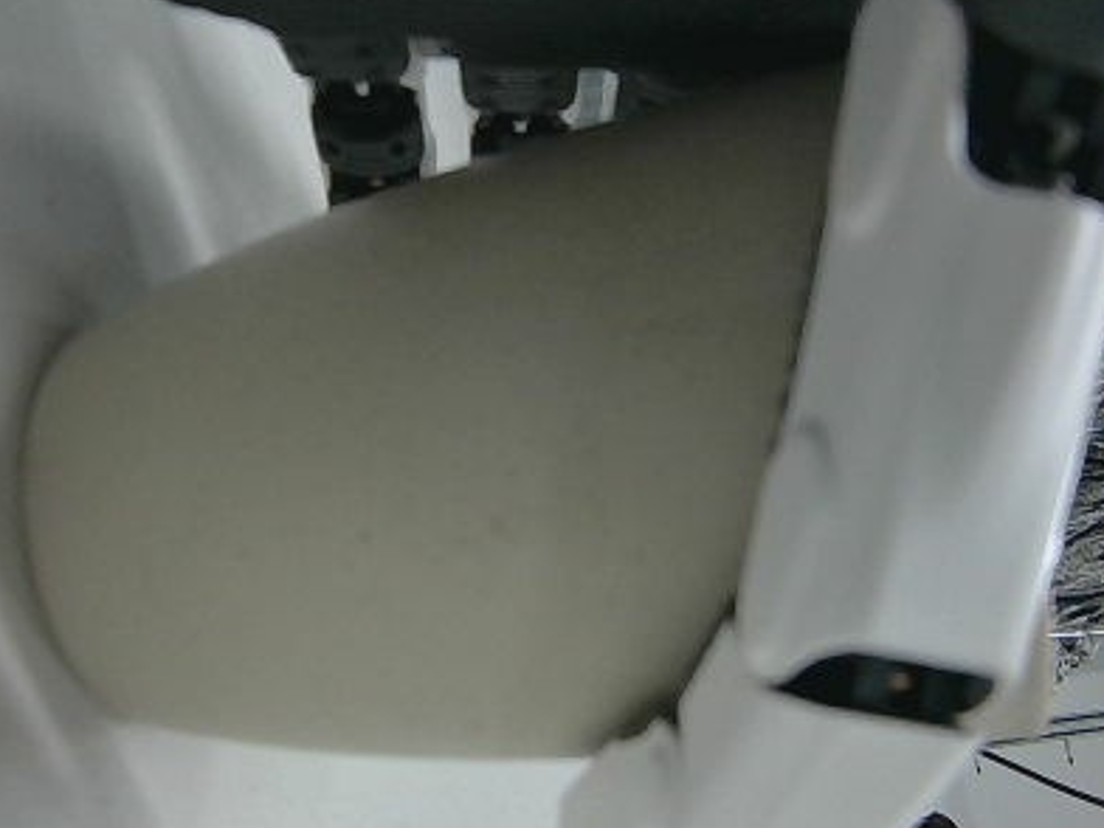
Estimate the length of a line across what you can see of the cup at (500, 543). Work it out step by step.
Actual size ≈ 5.4 cm
Edge pixels: (396, 190), (562, 754)
Size in the image = sqrt((562 - 396)^2 + (754 - 190)^2) = 588 px
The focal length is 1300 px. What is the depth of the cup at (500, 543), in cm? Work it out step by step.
Depth = focal length * actual size / size in the image = 1300 * 5.4 / 588 = 11.9 cm
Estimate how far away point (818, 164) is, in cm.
10.4
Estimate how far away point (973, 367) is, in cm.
8.2
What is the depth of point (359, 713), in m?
0.125
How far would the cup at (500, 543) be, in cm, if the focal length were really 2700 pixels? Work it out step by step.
Depth = focal length * actual size / size in the image = 2700 * 5.4 / 588 = 24.8 cm
